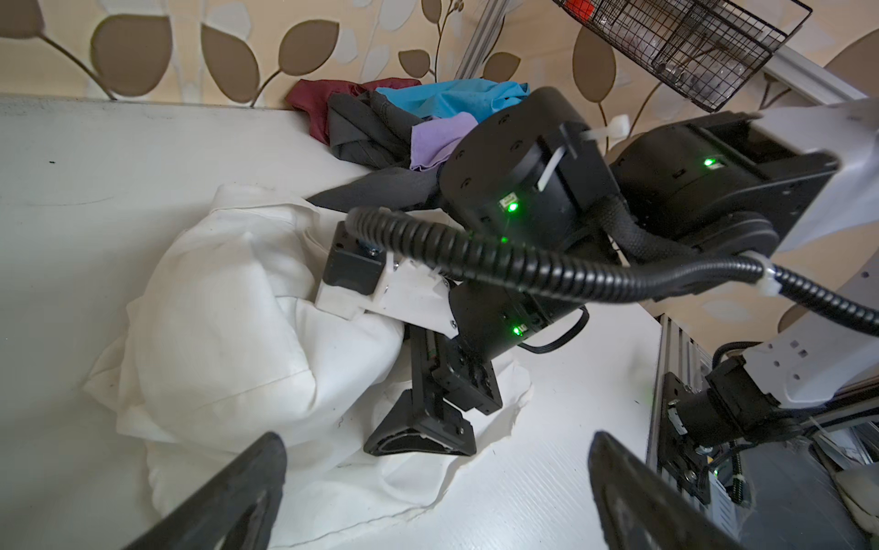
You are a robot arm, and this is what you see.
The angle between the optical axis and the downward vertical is 51°.
